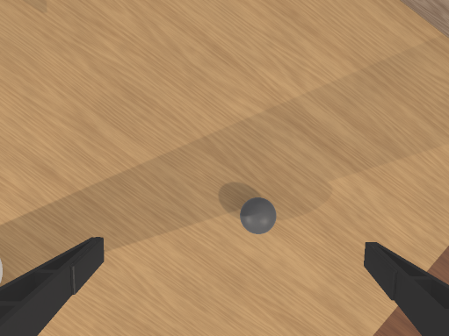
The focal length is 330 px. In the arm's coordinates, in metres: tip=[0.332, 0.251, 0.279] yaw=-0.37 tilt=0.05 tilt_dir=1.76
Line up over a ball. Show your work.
Ball: at (257, 215)
Spot straight below the gripper: (241, 165)
Gap right in the picture ~ 0.019 m
Gap up in the picture ~ -0.049 m
Picture right, in the arm's axes = (cos(yaw), sin(yaw)) = (cos(-0.37), sin(-0.37)) = (0.932, -0.362)
Picture up, in the arm's axes = (-sin(yaw), cos(yaw)) = (0.362, 0.932)
Move = gap right * picture right + gap up * picture up = 0.019 * (0.932, -0.362) + (-0.049) * (0.362, 0.932) = (0.000, -0.053) m
Target = tip + move = (0.332, 0.251) + (0.000, -0.053) = (0.332, 0.198) m
Length of the move = sqrt(0.000**2 + (-0.053)**2) = 0.053 m
Lined up already (within 0.02 m)? 0.053 >= 0.02, so no
